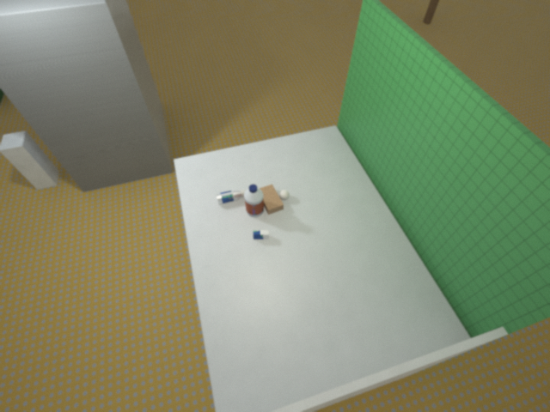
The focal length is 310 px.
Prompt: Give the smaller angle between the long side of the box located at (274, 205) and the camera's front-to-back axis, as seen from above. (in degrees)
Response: 23

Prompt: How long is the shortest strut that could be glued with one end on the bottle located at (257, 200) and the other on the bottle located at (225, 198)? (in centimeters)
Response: 3.1

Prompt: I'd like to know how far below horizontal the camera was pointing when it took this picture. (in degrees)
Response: 54

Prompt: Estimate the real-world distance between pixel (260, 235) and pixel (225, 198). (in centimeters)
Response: 21.0

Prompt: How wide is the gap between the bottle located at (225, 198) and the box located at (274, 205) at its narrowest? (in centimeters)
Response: 5.2

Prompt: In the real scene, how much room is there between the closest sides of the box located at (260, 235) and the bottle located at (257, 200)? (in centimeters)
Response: 7.6

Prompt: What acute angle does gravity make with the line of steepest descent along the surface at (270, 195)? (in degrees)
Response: 90

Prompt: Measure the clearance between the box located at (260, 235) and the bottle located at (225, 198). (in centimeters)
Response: 16.2

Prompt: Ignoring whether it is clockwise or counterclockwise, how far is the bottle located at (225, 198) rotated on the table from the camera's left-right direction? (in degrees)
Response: 17

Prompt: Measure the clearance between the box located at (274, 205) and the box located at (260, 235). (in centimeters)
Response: 8.9

